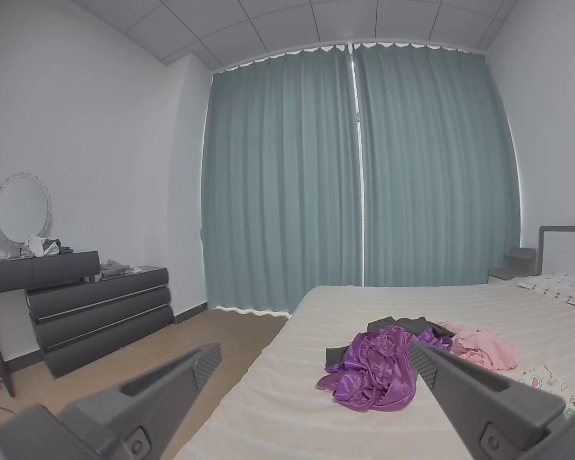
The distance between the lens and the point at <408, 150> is 5.0 feet.
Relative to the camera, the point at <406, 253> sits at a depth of 5.1 feet.
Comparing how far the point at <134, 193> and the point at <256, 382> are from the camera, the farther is the point at <134, 193>.
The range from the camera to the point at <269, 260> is 6.3 feet.
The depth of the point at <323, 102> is 5.8 feet.
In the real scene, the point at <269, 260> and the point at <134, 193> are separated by 5.1 feet, point to point.
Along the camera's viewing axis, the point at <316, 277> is 5.8 feet out.
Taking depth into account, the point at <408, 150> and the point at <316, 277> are 4.7 feet apart.
